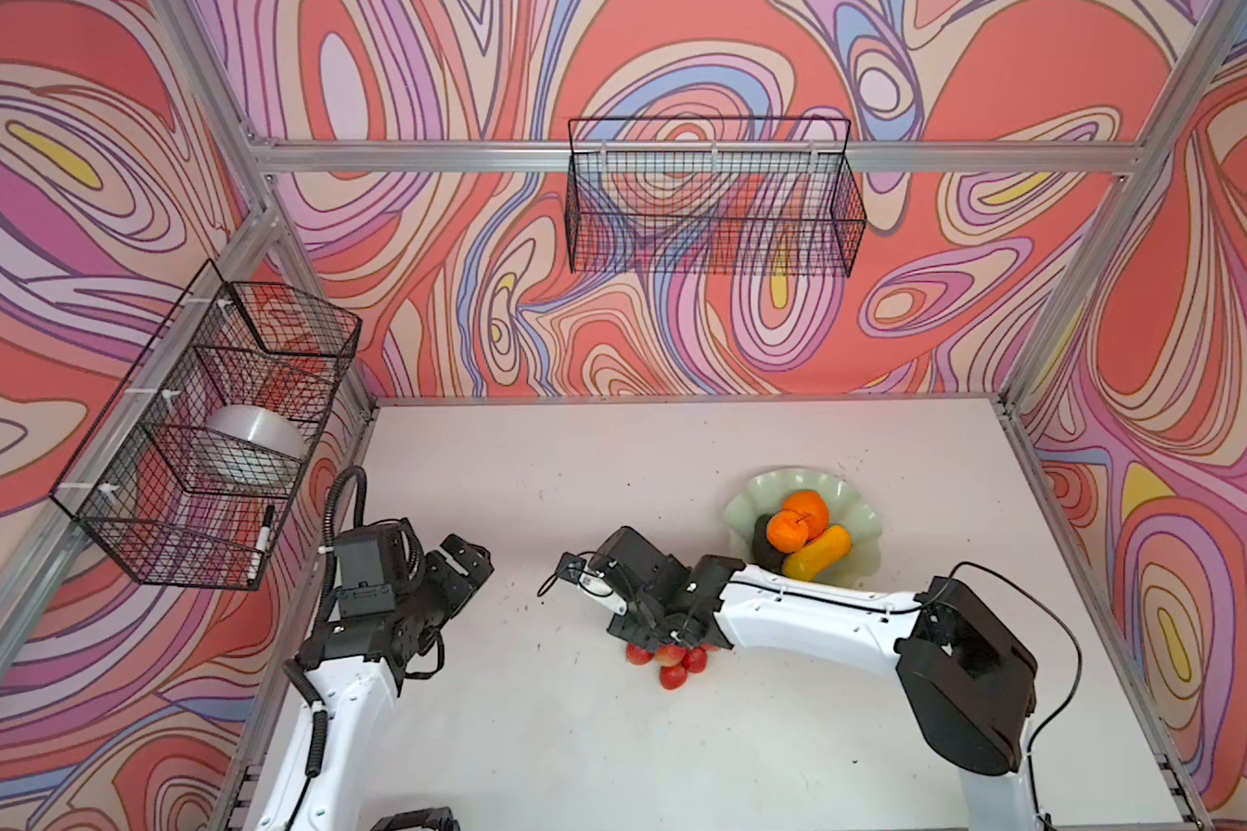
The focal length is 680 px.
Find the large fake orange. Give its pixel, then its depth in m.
(811, 504), 1.025 m
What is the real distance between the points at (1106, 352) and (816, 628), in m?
0.816
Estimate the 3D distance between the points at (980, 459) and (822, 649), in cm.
73.8
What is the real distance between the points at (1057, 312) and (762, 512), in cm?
59.7
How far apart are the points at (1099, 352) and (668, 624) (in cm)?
85.4
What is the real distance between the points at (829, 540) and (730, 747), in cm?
32.6
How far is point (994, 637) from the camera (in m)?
0.521
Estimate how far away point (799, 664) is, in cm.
92.0
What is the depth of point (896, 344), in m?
1.205
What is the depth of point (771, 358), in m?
1.225
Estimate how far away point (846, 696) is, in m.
0.890
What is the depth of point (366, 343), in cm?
117.8
